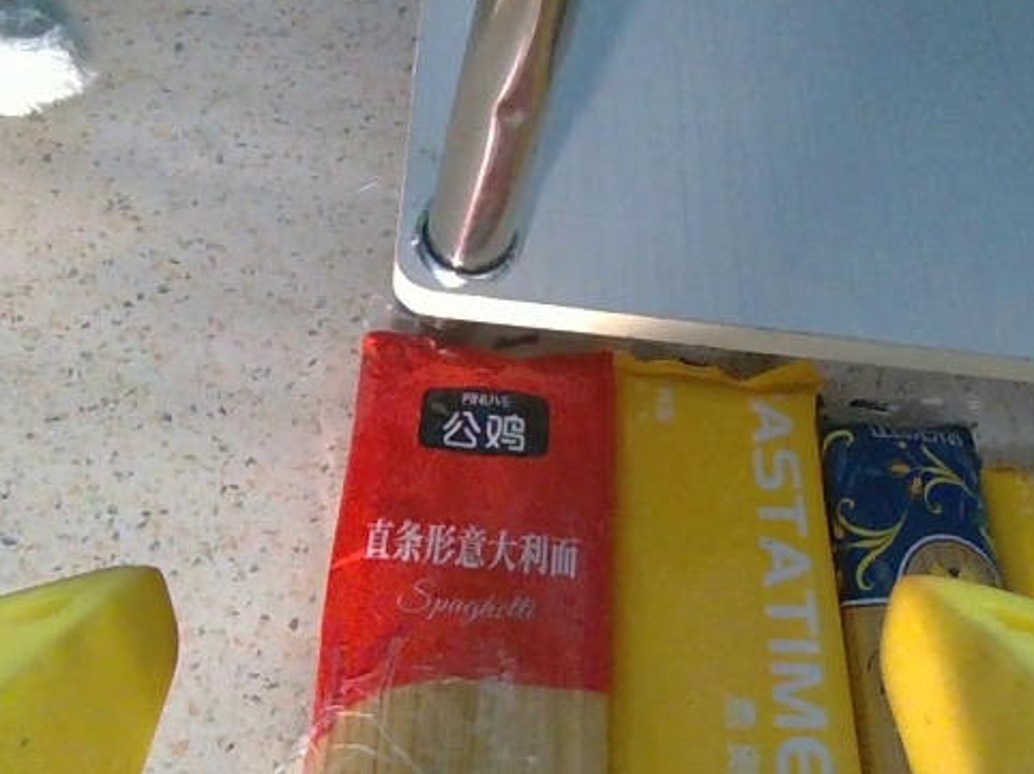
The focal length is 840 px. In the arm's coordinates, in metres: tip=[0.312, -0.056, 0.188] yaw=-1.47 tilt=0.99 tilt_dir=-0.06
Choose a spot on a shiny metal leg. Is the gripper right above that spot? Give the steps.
Shiny metal leg: pixel (515, 35)
Where the gripper would land: (397, 699)
Offset right in the picture ≈ 0.004 m
Offset up in the picture ≈ 0.116 m
Picture right, in the arm's axes = (cos(yaw), sin(yaw)) = (cos(-1.47), sin(-1.47)) = (0.101, -0.995)
Picture up, in the arm's axes = (-sin(yaw), cos(yaw)) = (0.995, 0.101)
Move = offset right × picture right + offset up × picture up = 0.004 × (0.101, -0.995) + 0.116 × (0.995, 0.101) = (0.116, 0.008) m
New position = tip + move = (0.312, -0.056) + (0.116, 0.008) = (0.428, -0.048) m
Distance to move = √(0.116² + 0.008²) = 0.116 m
Lined up (within 0.02 m)? 0.116 ≥ 0.02, so no
